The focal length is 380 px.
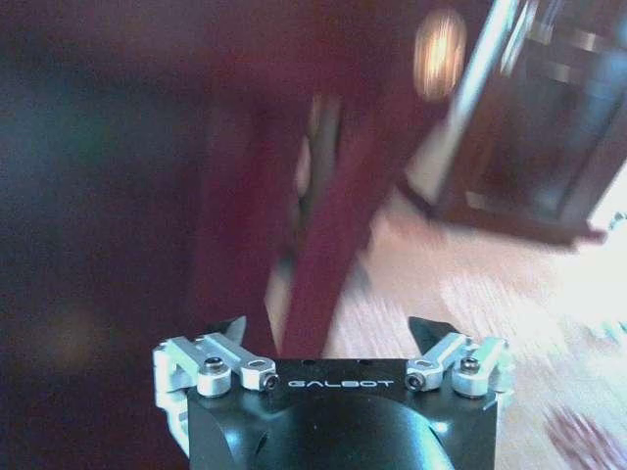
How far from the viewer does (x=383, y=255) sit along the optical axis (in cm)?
155.3

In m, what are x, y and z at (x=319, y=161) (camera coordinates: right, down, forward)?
(0.029, -0.220, 1.111)

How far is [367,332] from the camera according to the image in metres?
1.108

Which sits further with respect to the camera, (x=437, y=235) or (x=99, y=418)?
(x=437, y=235)

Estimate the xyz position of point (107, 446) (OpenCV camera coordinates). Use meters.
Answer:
(-0.325, 0.336, 0.608)

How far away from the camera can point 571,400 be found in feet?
3.457

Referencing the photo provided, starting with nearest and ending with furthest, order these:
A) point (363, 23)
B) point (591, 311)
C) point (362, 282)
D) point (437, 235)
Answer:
point (363, 23) → point (362, 282) → point (591, 311) → point (437, 235)

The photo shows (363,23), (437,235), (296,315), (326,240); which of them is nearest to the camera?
(363,23)

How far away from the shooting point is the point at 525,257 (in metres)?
1.888

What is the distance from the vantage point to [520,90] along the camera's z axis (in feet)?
5.483

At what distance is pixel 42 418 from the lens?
0.610 metres

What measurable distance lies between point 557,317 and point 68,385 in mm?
1565

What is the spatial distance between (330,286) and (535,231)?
6.377 ft

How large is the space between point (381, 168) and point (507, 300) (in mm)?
1335

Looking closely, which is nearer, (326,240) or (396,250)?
(326,240)

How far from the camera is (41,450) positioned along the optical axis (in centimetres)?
58.0

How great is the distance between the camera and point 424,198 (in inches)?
80.30

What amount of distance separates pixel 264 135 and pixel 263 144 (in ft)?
0.055

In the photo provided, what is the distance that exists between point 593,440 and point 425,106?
107.0 centimetres

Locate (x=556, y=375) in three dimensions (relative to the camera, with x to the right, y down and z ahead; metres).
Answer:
(0.737, 0.414, 1.134)

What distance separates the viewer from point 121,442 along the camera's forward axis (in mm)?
618

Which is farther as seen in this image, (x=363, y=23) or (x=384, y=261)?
(x=384, y=261)

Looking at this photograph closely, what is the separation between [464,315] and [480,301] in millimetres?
149
